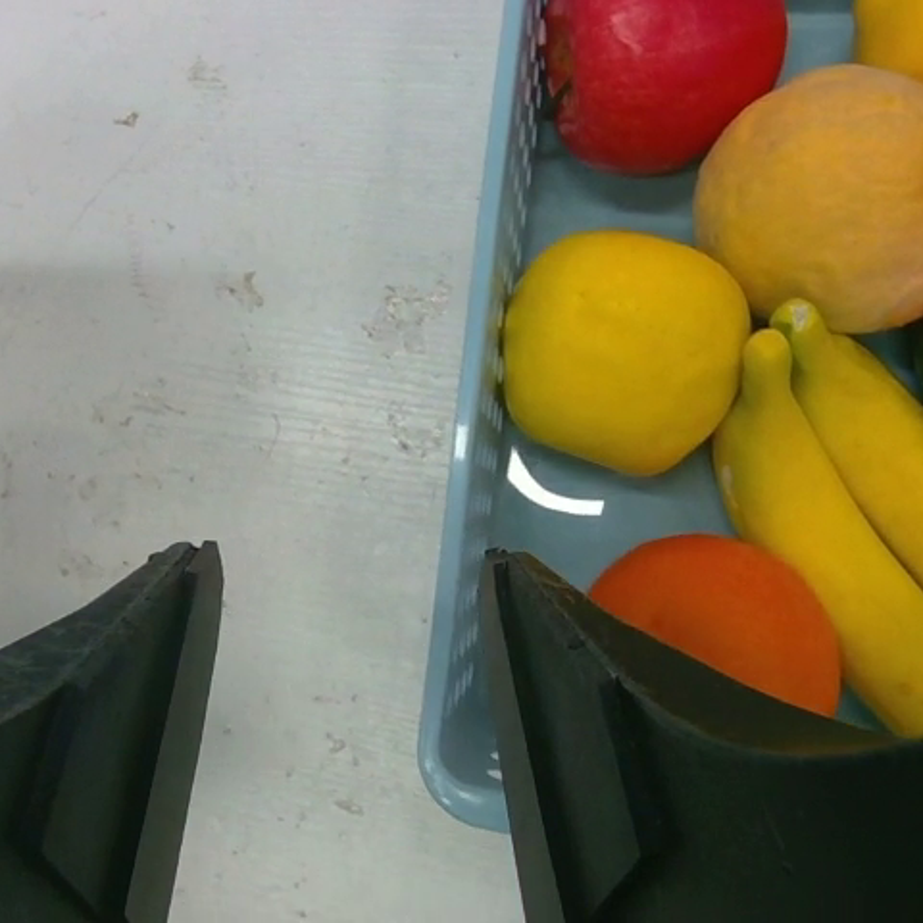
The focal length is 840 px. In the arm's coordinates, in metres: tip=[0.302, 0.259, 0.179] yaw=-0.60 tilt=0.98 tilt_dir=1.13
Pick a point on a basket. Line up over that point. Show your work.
Basket: at (535, 500)
Going straight down, the gripper lands at: (455, 547)
Gap right in the picture ≈ 0.031 m
Gap up in the picture ≈ 0.017 m
Picture right, in the arm's axes = (cos(yaw), sin(yaw)) = (cos(-0.60), sin(-0.60)) = (0.825, -0.565)
Picture up, in the arm's axes = (-sin(yaw), cos(yaw)) = (0.565, 0.825)
Move = gap right × picture right + gap up × picture up = 0.031 × (0.825, -0.565) + 0.017 × (0.565, 0.825) = (0.035, -0.003) m
New position = tip + move = (0.302, 0.259) + (0.035, -0.003) = (0.337, 0.256) m
Distance to move = √(0.035² + (-0.003)²) = 0.035 m
Lined up already (within 0.02 m)? 0.035 ≥ 0.02, so no
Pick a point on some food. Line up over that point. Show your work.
Food: at (835, 229)
Going straight down, the gripper lands at: (455, 547)
Gap right in the picture ≈ 0.115 m
Gap up in the picture ≈ 0.090 m
Picture right, in the arm's axes = (cos(yaw), sin(yaw)) = (cos(-0.60), sin(-0.60)) = (0.825, -0.565)
Picture up, in the arm's axes = (-sin(yaw), cos(yaw)) = (0.565, 0.825)
Move = gap right × picture right + gap up × picture up = 0.115 × (0.825, -0.565) + 0.090 × (0.565, 0.825) = (0.146, 0.009) m
New position = tip + move = (0.302, 0.259) + (0.146, 0.009) = (0.448, 0.268) m
Distance to move = √(0.146² + 0.009²) = 0.146 m
Lined up already (within 0.02 m)? 0.146 ≥ 0.02, so no
